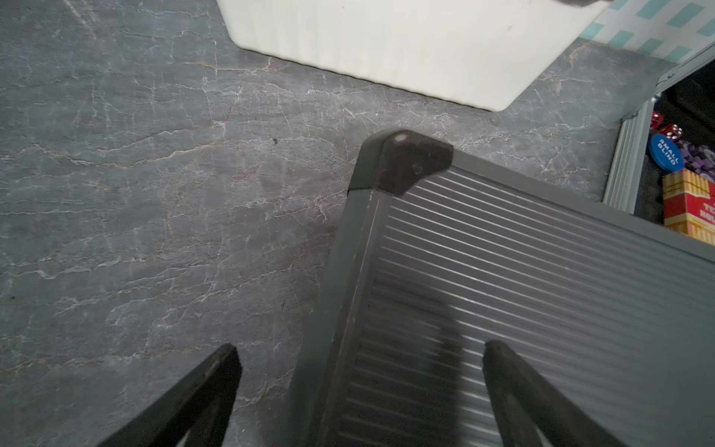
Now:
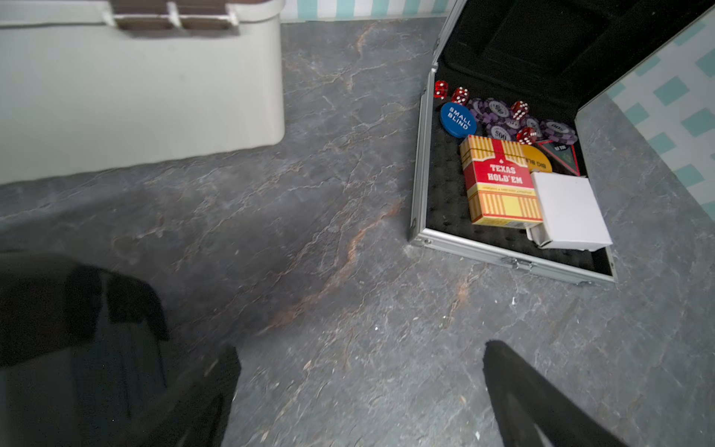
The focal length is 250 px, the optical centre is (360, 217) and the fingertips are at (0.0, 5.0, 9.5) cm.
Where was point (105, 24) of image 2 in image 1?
out of view
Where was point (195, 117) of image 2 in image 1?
[478, 63]
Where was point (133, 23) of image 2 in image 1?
out of view
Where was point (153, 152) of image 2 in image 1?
[421, 81]
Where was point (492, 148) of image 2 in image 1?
[708, 189]
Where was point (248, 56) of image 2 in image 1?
[566, 28]
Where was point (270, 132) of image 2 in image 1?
[503, 101]
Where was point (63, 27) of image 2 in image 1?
out of view
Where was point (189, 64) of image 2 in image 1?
[526, 17]
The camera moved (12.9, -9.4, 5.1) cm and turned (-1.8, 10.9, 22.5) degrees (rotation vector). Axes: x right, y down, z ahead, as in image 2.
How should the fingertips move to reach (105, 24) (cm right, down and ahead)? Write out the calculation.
Same point in image 1: out of view, so can't triangulate
Depth by eye: about 11.8 cm
Right of the camera: about -12.1 cm
Down from the camera: about -8.5 cm
From the fingertips = (right, down, depth) - fingertips = (-12.1, -8.5, 11.8) - (0.0, 5.0, 9.5) = (-12.1, -13.5, 2.3) cm
Between the fingers? no
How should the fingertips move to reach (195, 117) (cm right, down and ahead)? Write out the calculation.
Same point in image 1: (478, 63)
Lens distortion: small
Corrected for the turn = (478, 63) rotated by (1.8, -10.9, -22.5) degrees = (361, 36)
Shift in x = 361 - 195 = 166 px
Pixels from centre = 361 - 360 = 1 px
Depth = (focal length * move right - pixels from centre * move ahead) / shift = (250 * 12.9 - 1 * 5.1) / 166 = (3225 - 5.1) / 166 = 3219.9 / 166 = 19.4 cm
Right of the camera: about -12.8 cm
Down from the camera: about -7.2 cm
From the fingertips = (right, down, depth) - fingertips = (-12.8, -7.2, 19.4) - (0.0, 5.0, 9.5) = (-12.8, -12.2, 9.9) cm
Between the fingers? no
